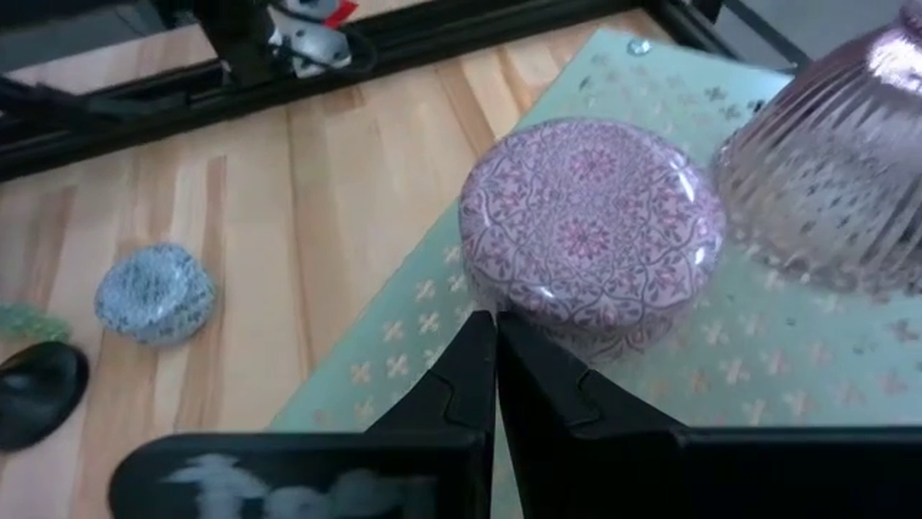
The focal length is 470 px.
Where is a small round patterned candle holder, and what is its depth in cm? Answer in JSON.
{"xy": [591, 214], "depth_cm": 11.0}
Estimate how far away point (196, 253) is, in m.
0.343
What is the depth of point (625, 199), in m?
0.111
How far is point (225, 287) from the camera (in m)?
0.323
